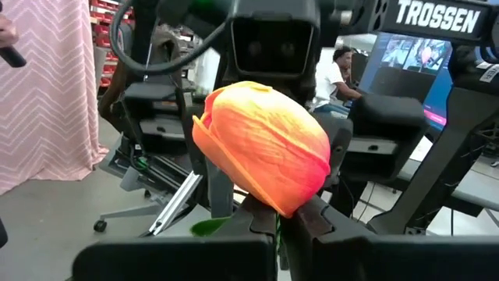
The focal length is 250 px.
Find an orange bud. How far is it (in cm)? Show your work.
Position in the image: (265, 144)
Edge pixels: (205, 100), (323, 183)
Span in pixels = sqrt((323 - 205)^2 + (183 - 100)^2) = 144 px
Real span ≈ 4.8 cm
Depth = focal length * real span / span in pixels = 250 * 4.8 / 144 = 8.3 cm
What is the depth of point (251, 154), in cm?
7.9
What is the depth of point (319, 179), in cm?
7.9
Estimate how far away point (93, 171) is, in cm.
187.7
